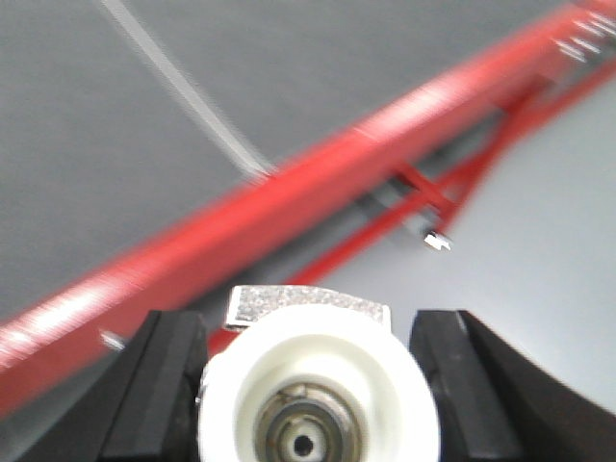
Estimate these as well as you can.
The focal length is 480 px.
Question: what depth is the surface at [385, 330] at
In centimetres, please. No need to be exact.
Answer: Maybe 10 centimetres.

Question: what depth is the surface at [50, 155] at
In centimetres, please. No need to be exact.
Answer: Maybe 52 centimetres.

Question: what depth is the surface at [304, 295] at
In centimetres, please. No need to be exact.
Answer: Maybe 14 centimetres.

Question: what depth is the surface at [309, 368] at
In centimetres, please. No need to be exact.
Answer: Maybe 10 centimetres.

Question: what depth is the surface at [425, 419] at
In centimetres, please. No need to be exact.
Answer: Maybe 8 centimetres.

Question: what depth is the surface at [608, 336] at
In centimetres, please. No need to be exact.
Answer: Maybe 154 centimetres.

